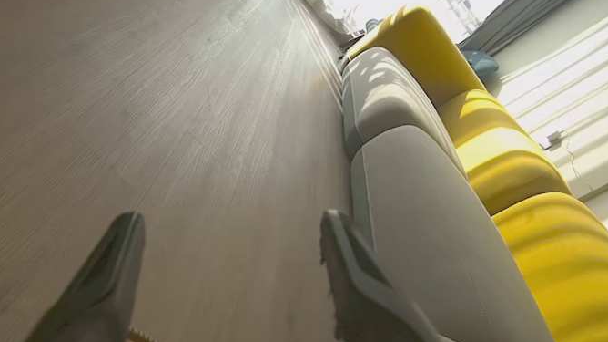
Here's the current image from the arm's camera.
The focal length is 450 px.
Prompt: Point (x=455, y=25) or point (x=485, y=123), which one's closer?
a. point (x=455, y=25) b. point (x=485, y=123)
Response: b

Prompt: I want the one farther from the camera, point (x=319, y=34) or point (x=25, y=79).
a. point (x=319, y=34) b. point (x=25, y=79)
Response: a

Prompt: From the viewpoint of this shot, is point (x=153, y=79) under 0.5 m away?
a. No b. Yes
Response: a

Prompt: How far is point (x=469, y=161) from where the picture was taken?
a. 2.40 m b. 1.37 m
Response: a

